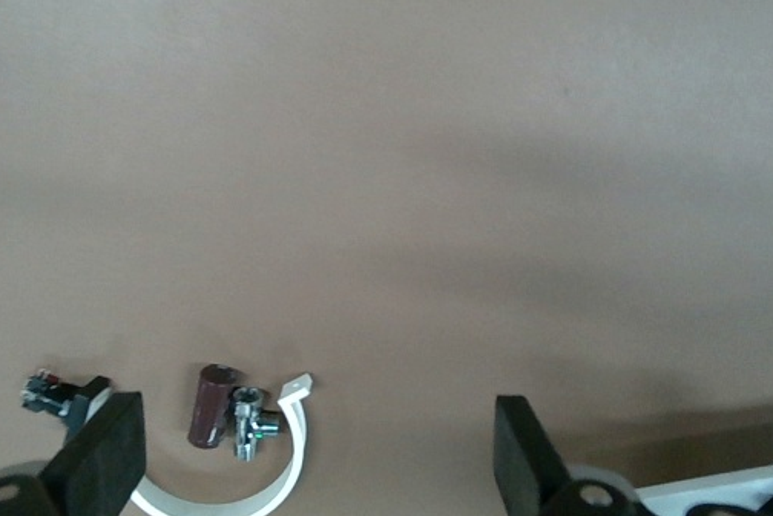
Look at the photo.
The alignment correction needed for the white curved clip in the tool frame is 0.14 meters to the left and 0.23 meters down.
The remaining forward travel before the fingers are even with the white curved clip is 0.32 meters.
